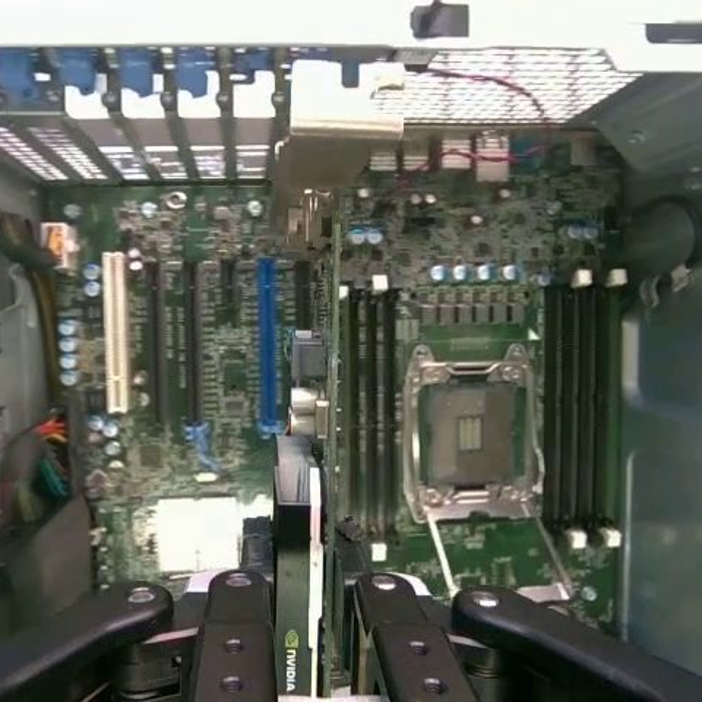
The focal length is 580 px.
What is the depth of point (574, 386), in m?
0.327
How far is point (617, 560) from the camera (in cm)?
33.2
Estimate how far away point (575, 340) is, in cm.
32.5
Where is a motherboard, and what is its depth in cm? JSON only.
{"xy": [474, 285], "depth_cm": 32.1}
